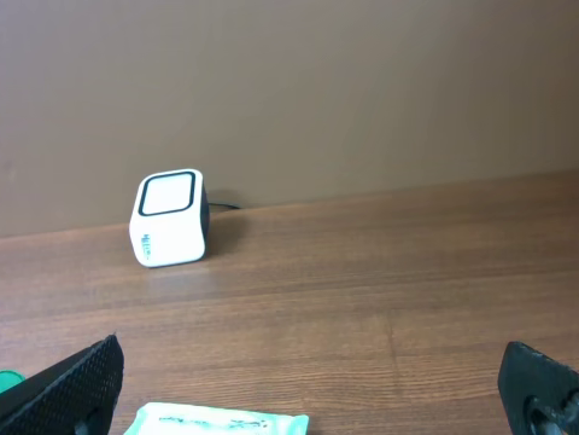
If someone viewed this photo upside down, would the teal packet near (168, 417) look lower than the white barcode scanner to them? Answer: no
To keep the white barcode scanner in view, which half of the photo should you cover, the right or left? Answer: right
Starting from the centre of the picture, which direction leads toward the white barcode scanner, right or left? Answer: left
If the camera were focused on the white barcode scanner, would switching to the teal packet near (168, 417) mean focusing nearer? Answer: yes
To drag a selection box from the center of the teal packet near (168, 417) to the center of the white barcode scanner in top-origin pixel coordinates, would the y displacement be positive or negative? Answer: negative
